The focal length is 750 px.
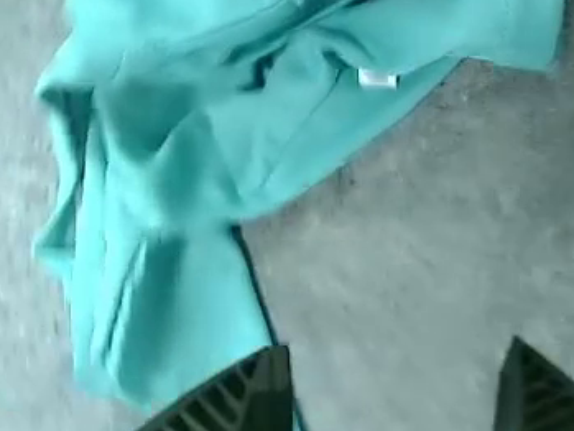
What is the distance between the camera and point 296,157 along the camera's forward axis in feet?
0.656

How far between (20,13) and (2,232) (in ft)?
0.217

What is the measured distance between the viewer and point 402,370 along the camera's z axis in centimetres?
20.9

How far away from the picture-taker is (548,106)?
19.9 centimetres

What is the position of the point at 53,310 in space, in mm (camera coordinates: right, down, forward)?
(-72, 29, 233)

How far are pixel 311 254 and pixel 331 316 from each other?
19 mm

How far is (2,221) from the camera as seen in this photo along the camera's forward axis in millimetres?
235

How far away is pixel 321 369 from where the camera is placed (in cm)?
21.4

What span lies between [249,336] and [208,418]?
10.1 centimetres

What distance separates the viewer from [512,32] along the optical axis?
18.9 centimetres

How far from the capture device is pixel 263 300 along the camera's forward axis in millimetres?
219

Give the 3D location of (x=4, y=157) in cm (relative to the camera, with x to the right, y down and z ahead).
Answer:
(-8.6, -1.8, 23.5)

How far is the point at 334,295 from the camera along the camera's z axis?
0.212 metres

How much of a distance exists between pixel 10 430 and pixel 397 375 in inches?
4.80
